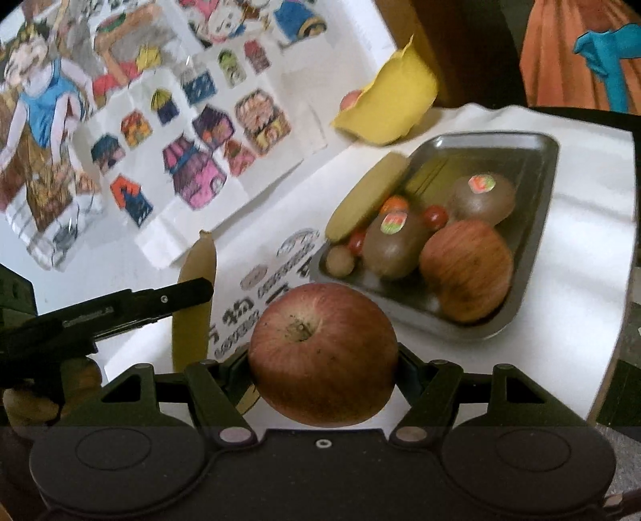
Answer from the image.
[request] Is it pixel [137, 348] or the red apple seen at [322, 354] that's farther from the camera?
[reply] Pixel [137, 348]
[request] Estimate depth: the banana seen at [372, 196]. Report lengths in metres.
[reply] Roughly 0.281 metres
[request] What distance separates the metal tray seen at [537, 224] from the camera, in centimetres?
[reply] Roughly 19.7 centimetres
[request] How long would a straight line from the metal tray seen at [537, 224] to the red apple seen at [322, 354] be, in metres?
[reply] Roughly 0.212 metres
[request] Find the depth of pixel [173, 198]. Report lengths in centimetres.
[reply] Roughly 38.7 centimetres
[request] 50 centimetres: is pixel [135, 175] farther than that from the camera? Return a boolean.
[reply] False
